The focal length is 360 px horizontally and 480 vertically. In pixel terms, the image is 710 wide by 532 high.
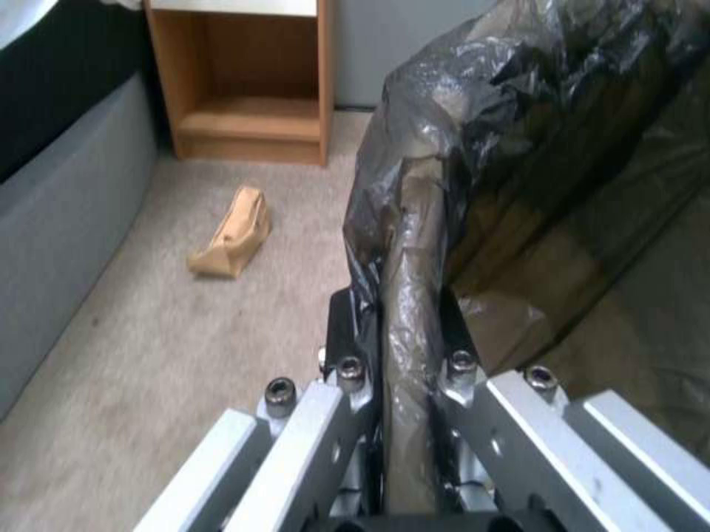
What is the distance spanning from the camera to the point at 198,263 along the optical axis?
65.2cm

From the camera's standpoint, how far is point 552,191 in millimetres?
184

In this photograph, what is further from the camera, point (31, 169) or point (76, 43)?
point (76, 43)

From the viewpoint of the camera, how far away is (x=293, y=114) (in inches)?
39.49

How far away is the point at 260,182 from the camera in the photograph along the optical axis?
0.894 meters

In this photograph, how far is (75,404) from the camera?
49.2 centimetres

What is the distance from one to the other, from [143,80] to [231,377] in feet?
1.943

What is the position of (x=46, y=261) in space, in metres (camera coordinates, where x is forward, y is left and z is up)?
(0.532, 0.452, 0.011)

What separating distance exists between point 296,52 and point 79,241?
73.9 cm

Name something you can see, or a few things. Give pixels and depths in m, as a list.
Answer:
- crumpled brown paper bag (228,236): 0.678 m

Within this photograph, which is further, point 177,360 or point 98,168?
point 98,168

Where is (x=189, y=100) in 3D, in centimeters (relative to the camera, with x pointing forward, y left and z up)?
(98.0, 44.6, 34.4)

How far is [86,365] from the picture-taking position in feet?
1.748

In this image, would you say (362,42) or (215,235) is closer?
(215,235)

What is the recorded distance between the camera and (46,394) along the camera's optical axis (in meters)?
0.498

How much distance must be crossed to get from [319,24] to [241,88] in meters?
0.425

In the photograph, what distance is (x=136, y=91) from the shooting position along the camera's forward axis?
77.9 cm

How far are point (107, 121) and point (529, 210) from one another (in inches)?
29.63
